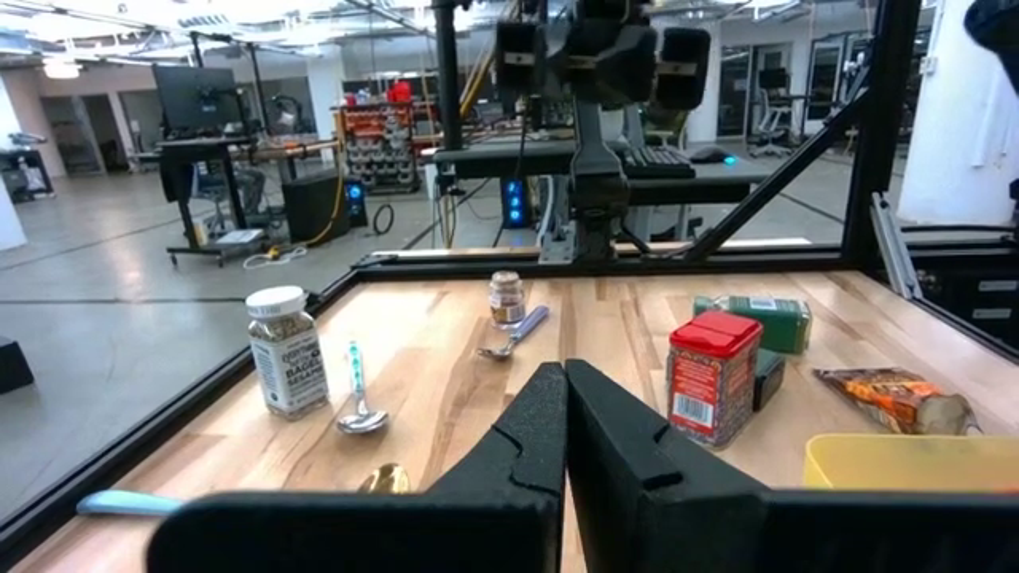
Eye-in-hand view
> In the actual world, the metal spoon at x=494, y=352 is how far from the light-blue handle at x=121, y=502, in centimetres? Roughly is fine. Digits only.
31
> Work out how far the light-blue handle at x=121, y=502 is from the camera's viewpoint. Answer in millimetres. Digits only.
343
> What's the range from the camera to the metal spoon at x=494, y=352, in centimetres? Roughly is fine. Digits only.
52
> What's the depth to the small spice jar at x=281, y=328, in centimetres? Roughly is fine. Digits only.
42
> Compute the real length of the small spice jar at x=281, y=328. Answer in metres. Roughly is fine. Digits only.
0.11
